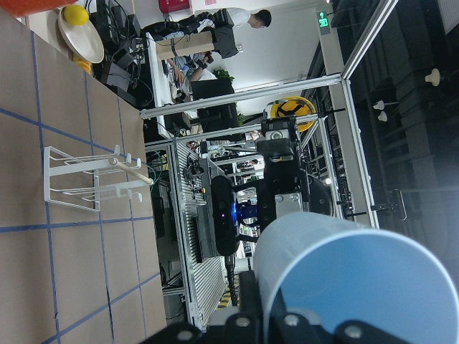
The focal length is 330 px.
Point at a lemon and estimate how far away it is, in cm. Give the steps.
Position in the image: (75, 14)
Edge pixels: (63, 15), (88, 15)
Span in pixels = 88 - 63 = 25 px
Actual span ≈ 7.7 cm
Distance from the camera = focal length * actual span / span in pixels = 330 * 7.7 / 25 = 101.6 cm
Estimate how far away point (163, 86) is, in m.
2.331
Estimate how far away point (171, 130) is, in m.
2.221
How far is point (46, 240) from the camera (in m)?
0.743
